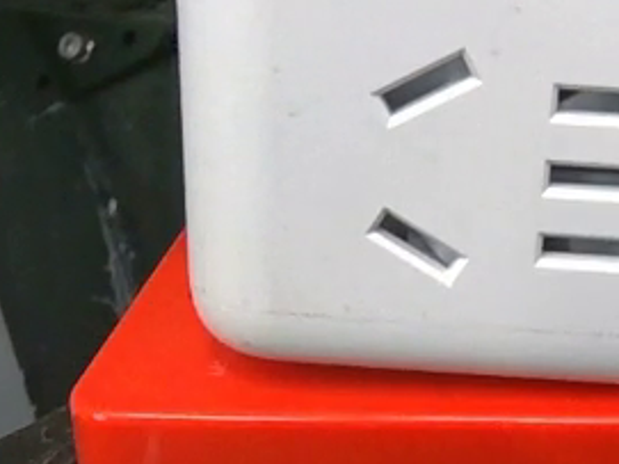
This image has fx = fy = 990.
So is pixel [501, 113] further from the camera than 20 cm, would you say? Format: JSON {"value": false}
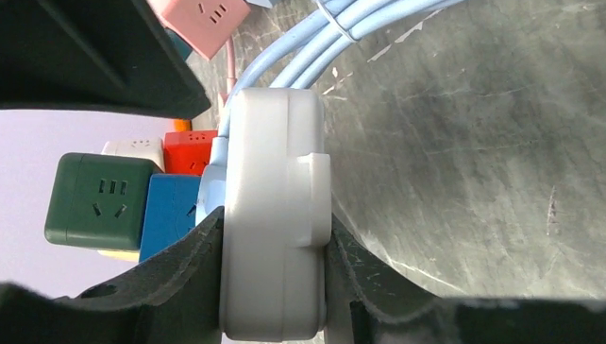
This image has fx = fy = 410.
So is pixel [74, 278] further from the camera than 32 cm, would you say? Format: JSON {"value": true}
